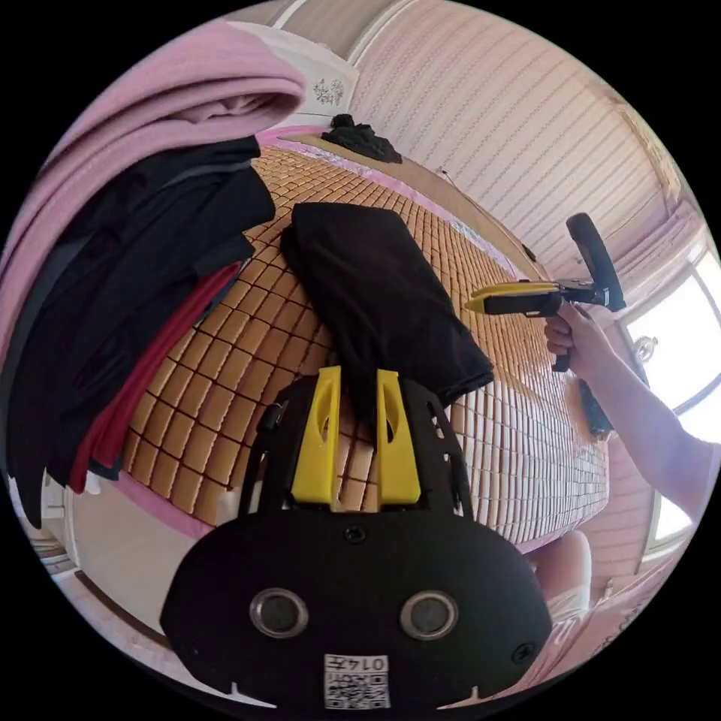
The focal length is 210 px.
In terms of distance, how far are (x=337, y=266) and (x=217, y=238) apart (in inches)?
6.12

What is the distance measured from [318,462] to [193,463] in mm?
181

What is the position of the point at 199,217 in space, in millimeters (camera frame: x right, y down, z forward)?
(-129, -118, 110)

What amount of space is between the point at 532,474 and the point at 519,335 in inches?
14.83

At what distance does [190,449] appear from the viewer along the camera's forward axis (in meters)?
0.157

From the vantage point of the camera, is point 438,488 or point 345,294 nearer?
point 438,488

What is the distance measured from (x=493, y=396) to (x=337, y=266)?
1.104ft

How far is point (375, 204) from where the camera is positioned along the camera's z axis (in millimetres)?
487

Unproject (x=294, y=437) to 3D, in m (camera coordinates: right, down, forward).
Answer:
(-0.026, 0.027, 0.077)

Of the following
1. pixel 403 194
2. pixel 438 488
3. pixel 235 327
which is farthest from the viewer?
pixel 403 194

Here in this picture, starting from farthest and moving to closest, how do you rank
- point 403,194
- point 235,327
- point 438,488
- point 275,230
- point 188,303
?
1. point 403,194
2. point 275,230
3. point 235,327
4. point 188,303
5. point 438,488

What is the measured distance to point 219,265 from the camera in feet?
0.518

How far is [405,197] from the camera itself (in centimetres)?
60.6

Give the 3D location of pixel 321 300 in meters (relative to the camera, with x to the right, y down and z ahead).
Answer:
(-0.053, -0.085, 0.258)

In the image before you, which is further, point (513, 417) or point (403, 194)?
point (403, 194)

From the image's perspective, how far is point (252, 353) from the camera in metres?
0.219

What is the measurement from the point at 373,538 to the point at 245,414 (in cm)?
19.2

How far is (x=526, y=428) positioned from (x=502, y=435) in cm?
10.4

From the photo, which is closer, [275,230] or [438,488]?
[438,488]

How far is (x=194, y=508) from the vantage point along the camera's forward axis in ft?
0.437

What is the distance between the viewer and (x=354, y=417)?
0.753 feet

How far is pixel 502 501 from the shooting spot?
26.0cm

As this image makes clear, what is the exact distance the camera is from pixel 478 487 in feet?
0.829
